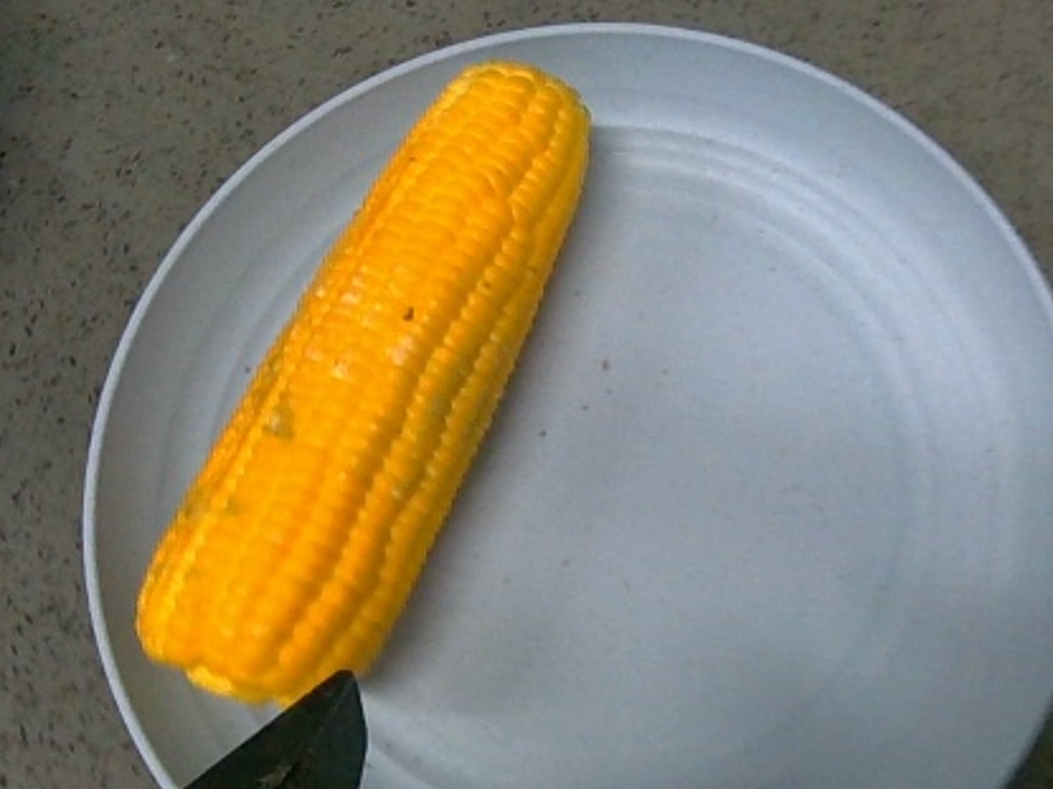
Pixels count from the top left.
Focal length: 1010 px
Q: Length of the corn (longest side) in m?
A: I'd put the corn at 0.155 m.
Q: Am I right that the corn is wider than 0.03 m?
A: Yep
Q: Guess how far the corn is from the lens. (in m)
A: Roughly 0.199 m.
